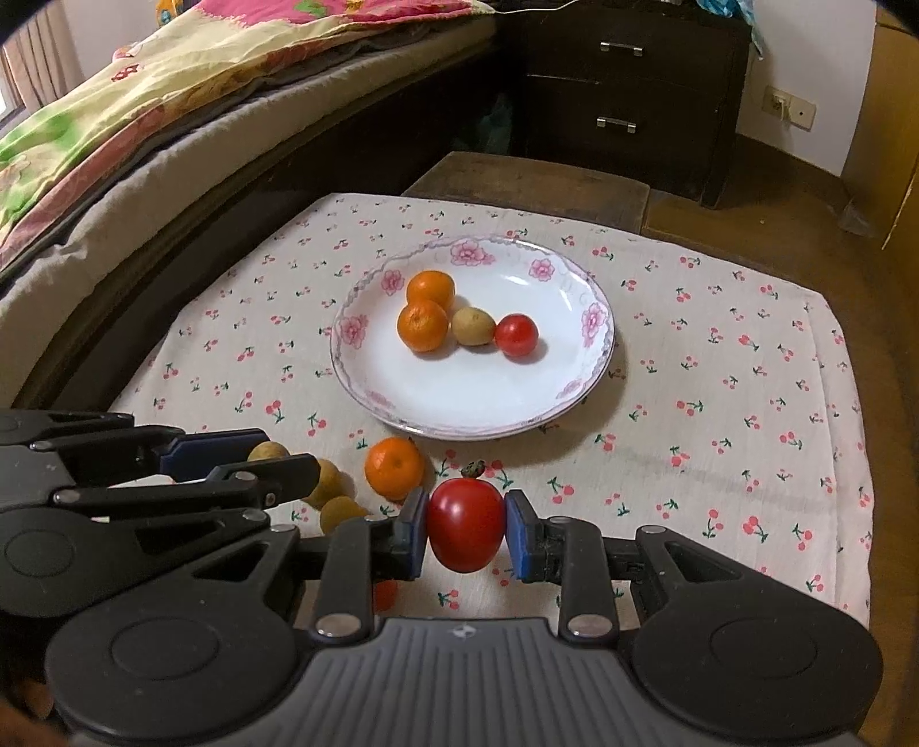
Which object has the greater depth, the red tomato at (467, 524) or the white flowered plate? white flowered plate
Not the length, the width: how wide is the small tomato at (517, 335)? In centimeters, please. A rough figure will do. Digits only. 3
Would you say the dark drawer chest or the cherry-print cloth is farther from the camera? dark drawer chest
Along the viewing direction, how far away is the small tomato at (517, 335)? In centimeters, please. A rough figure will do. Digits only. 27
